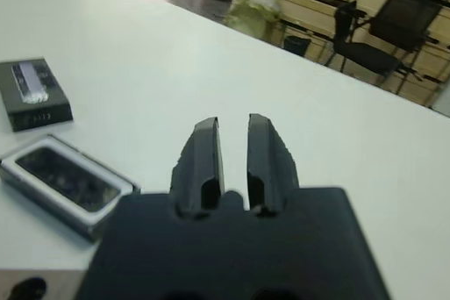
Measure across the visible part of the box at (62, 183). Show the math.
Actual size: about 4.9 cm
Edges: (46, 207), (82, 154)
Size in the image = sqrt((82 - 46)^2 + (207 - 154)^2) = 64 px
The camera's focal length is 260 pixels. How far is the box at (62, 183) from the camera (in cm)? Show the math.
Depth = focal length * actual size / size in the image = 260 * 4.9 / 64 = 19.9 cm
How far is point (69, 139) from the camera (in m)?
0.264
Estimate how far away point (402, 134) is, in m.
0.441
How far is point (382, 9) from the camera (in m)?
2.067
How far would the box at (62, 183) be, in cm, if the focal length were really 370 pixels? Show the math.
Depth = focal length * actual size / size in the image = 370 * 4.9 / 64 = 28.3 cm
